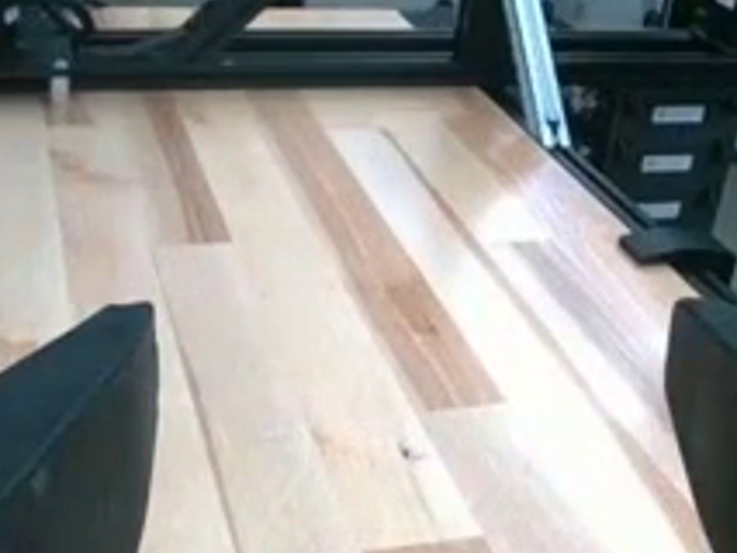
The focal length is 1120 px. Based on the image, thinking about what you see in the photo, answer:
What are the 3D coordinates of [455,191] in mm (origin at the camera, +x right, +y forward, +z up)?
(52, 680, 52)

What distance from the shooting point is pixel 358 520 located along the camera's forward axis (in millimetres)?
422

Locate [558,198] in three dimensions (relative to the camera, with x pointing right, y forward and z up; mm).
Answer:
(115, 687, 48)

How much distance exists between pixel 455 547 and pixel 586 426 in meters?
0.10

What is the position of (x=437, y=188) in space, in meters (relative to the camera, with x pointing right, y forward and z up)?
(0.041, 0.677, 0.054)

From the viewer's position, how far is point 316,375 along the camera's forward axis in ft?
1.63

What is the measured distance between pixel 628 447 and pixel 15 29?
48.9 cm

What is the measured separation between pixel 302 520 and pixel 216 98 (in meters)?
0.42

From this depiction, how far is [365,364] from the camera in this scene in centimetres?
51.0

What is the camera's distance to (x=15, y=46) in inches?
28.73

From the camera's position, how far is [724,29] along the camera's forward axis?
2.988 ft

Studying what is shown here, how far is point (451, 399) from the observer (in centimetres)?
49.4

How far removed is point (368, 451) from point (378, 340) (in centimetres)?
8.2

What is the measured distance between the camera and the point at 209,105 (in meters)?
0.75

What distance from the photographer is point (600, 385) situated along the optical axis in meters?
0.52

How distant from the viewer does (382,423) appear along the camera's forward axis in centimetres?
47.4
